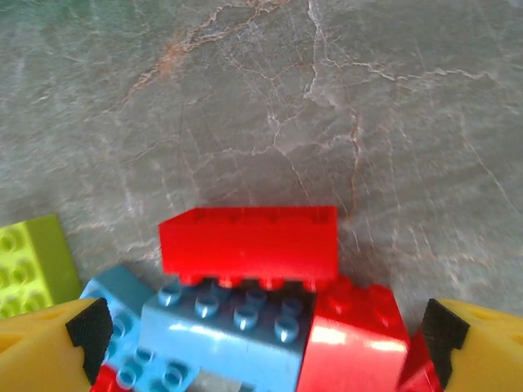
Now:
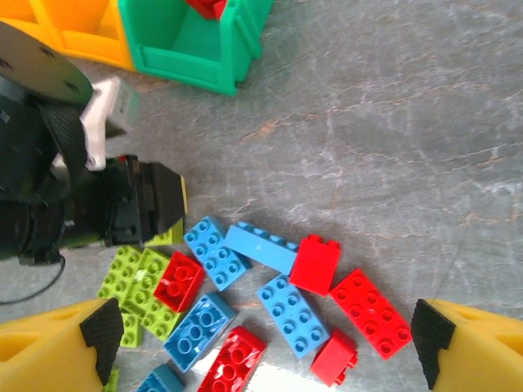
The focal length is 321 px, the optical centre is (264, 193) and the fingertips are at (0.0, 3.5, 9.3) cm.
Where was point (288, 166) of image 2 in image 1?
[240, 135]
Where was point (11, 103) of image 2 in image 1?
out of view
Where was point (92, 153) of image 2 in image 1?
out of view
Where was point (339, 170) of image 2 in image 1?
[356, 125]
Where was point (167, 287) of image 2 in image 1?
out of view
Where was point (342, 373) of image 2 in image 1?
out of view
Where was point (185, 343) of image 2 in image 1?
out of view
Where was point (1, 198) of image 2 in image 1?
out of view
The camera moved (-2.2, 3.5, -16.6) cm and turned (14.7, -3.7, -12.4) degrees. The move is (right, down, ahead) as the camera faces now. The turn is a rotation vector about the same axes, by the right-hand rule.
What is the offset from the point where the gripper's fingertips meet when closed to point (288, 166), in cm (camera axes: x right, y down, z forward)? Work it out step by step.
In image 1: (240, 135)
Lens distortion: small
Corrected for the turn = (240, 135) rotated by (-14.7, 3.7, 12.4) degrees = (265, 216)
Parallax in y = 216 - 166 = 50 px
Pixels from centre = 216 - 193 = 23 px
Depth = (focal length * move down - pixels from centre * move ahead) / parallax = (321 * 3.5 - 23 * (-16.6)) / 50 = (1123.5 - (-381.8)) / 50 = 1505.3 / 50 = 30.1 cm
Right of the camera = (x - centre x) * depth / focal length = (288 - 264) * 30.1 / 321 = 2.3 cm
Down from the camera = (y - centre y) * depth / focal length = (166 - 193) * 30.1 / 321 = -2.5 cm
From the fingertips = (right, down, depth) - fingertips = (2.3, -2.5, 30.1) - (0.0, 3.5, 9.3) = (2.3, -6.0, 20.8) cm
Between the fingers? no
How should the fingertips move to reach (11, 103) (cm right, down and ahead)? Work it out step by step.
In image 1: out of view, so can't triangulate
Estimated depth ~ 12.1 cm
Right of the camera ~ -9.7 cm
Down from the camera ~ -3.4 cm
From the fingertips = (right, down, depth) - fingertips = (-9.7, -3.4, 12.1) - (0.0, 3.5, 9.3) = (-9.7, -6.9, 2.8) cm
Between the fingers? no
